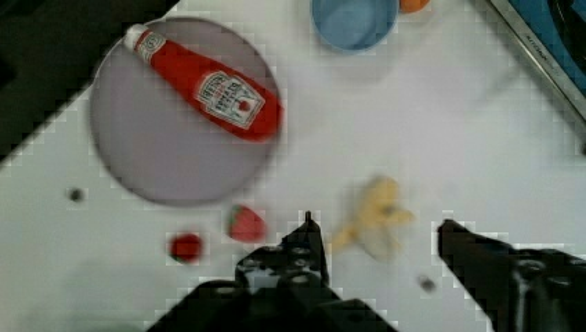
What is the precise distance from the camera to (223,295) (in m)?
0.100

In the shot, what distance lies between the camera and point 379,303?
1.914ft

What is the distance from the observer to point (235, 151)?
0.581 meters

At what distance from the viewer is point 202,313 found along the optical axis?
0.093 meters

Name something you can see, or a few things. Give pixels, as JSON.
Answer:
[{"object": "banana", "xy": [376, 219]}]

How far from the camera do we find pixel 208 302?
0.098 m

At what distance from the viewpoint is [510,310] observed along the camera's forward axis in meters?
0.123
